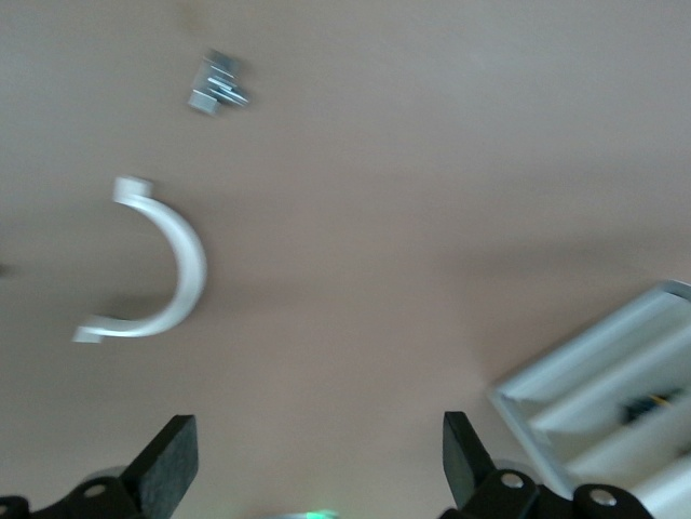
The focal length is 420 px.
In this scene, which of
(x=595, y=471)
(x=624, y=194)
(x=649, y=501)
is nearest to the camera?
(x=649, y=501)

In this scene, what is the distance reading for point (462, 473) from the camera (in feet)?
0.403

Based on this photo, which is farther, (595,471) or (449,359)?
(449,359)

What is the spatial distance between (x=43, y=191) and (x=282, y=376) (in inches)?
13.18

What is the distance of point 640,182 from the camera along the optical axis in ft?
1.661

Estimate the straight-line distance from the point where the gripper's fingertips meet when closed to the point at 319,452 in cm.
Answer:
46.4

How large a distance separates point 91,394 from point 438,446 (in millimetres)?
469

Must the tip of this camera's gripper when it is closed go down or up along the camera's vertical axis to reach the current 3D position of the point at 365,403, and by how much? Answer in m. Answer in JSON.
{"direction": "down", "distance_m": 0.126}

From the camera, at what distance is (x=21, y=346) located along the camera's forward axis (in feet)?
1.574

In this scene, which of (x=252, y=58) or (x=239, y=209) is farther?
(x=239, y=209)

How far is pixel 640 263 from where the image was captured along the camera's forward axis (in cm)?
54.3

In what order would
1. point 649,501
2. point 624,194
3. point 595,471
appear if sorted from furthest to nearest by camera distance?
point 624,194, point 595,471, point 649,501

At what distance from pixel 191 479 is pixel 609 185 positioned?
542mm

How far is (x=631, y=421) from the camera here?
0.504m

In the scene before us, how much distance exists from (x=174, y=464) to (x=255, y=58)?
0.390 meters

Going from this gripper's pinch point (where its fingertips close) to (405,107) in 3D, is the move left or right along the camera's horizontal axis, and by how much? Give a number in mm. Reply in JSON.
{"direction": "right", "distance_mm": 71}

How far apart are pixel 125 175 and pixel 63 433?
13.47 inches

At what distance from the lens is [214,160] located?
0.440 m

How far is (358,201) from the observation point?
0.473 meters

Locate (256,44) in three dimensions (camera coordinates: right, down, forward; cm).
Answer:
(-9.1, -21.6, 40.9)

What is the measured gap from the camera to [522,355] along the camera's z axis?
1.864 feet

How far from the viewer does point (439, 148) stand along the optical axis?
0.464 m

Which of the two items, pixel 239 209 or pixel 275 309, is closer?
pixel 239 209

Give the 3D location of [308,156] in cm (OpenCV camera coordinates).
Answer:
(-4.4, -11.6, 45.0)

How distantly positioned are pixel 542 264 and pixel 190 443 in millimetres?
490

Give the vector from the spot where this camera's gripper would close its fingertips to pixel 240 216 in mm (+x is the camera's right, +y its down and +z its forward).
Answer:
(-110, -115, 298)

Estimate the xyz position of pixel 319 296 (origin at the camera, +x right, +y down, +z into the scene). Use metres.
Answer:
(-0.036, 0.039, 0.505)
